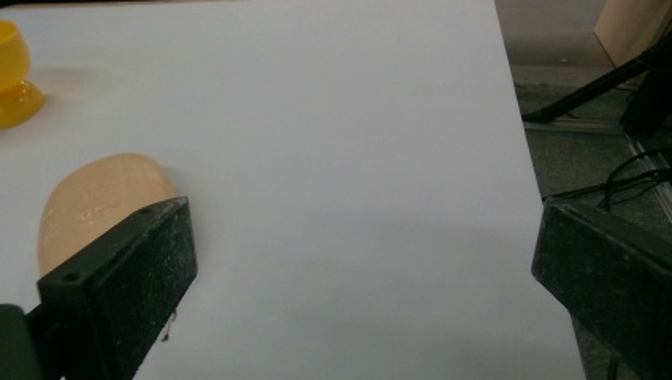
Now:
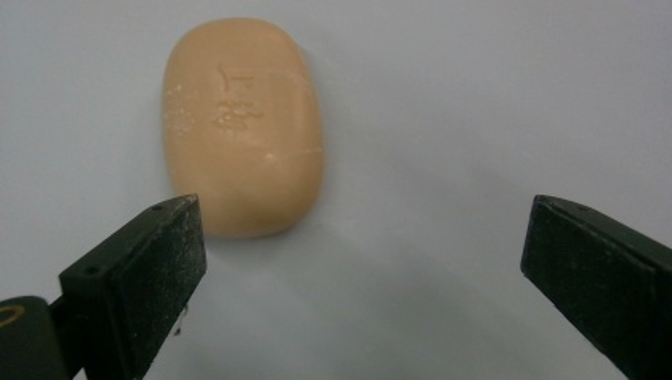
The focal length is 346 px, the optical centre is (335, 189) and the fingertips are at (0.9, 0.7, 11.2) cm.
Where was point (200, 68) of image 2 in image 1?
[69, 193]
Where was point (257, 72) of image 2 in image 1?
[114, 179]
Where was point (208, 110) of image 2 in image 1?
[73, 216]
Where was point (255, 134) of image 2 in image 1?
[111, 217]
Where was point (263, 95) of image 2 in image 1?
[119, 192]
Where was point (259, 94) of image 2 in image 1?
[115, 192]
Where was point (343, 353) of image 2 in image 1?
out of view
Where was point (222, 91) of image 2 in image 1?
[86, 200]
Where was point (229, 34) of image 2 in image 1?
[94, 166]
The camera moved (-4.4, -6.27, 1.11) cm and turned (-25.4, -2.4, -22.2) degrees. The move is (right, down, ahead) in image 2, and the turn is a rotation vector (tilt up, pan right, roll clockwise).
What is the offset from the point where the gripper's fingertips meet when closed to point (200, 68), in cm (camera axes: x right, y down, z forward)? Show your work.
Match in image 1: (69, 193)
Lens distortion: small
Corrected for the turn = (69, 193) rotated by (25.4, 2.4, 22.2) degrees = (100, -83)
Parallax in y = -83 - 68 = -151 px
Pixels from centre = -83 - 189 = -272 px
Depth = (focal length · move down - pixels from centre · move ahead) / parallax = (346 · (-6.27) - (-272) · 1.11) / (-151) = (-2169.42 - (-301.92)) / (-151) = -1867.5 / (-151) = 12.4 cm
Right of the camera = (x - centre x) · depth / focal length = (200 - 335) · 12.4 / 346 = -4.8 cm
Down from the camera = (y - centre y) · depth / focal length = (68 - 189) · 12.4 / 346 = -4.3 cm
From the fingertips = (right, down, depth) - fingertips = (-4.8, -4.3, 12.4) - (0.9, 0.7, 11.2) = (-5.7, -5.0, 1.2) cm
Would closing now pinch that exact spot? no
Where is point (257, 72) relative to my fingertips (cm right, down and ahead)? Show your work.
Match in image 1: (114, 179)
Lens distortion: small
Corrected for the turn = (114, 179) rotated by (25.4, 2.4, 22.2) degrees = (151, -81)
Parallax in y = -81 - 72 = -153 px
Pixels from centre = -81 - 189 = -270 px
Depth = (focal length · move down - pixels from centre · move ahead) / parallax = (346 · (-6.27) - (-270) · 1.11) / (-153) = (-2169.42 - (-299.7)) / (-153) = -1869.72 / (-153) = 12.2 cm
Right of the camera = (x - centre x) · depth / focal length = (257 - 335) · 12.2 / 346 = -2.8 cm
Down from the camera = (y - centre y) · depth / focal length = (72 - 189) · 12.2 / 346 = -4.1 cm
From the fingertips = (right, down, depth) - fingertips = (-2.8, -4.1, 12.2) - (0.9, 0.7, 11.2) = (-3.7, -4.8, 1.0) cm
Would closing now pinch that exact spot? no
